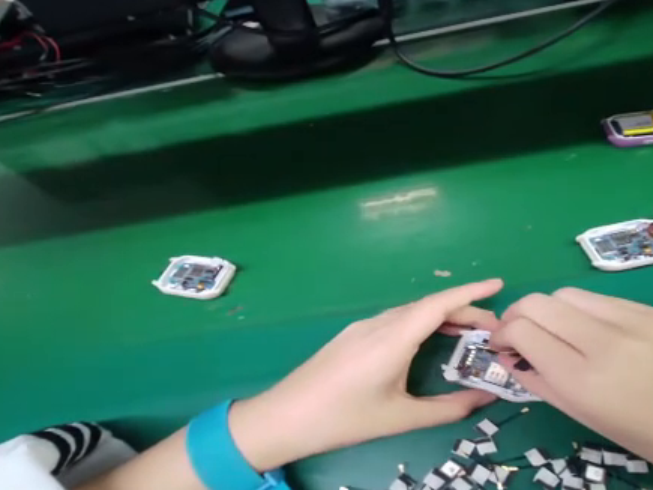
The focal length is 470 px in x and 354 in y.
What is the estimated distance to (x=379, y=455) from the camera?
0.695 ft

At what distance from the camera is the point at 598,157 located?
311 millimetres

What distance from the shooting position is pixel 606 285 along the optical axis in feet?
0.80

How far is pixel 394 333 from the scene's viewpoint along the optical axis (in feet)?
0.65

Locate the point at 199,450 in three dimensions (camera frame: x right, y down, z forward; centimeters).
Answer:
(-5.1, 11.3, 19.4)

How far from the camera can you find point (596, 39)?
0.41 metres

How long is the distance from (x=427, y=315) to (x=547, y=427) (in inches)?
3.63

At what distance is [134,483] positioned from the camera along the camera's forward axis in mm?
193

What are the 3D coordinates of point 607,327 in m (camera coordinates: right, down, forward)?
(0.105, 0.040, 0.157)

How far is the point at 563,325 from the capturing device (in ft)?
0.55

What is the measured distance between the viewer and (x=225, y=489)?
19.0 centimetres

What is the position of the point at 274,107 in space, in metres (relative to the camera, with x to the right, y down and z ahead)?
(-0.052, -0.203, 0.553)

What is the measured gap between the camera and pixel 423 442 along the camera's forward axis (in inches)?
8.25
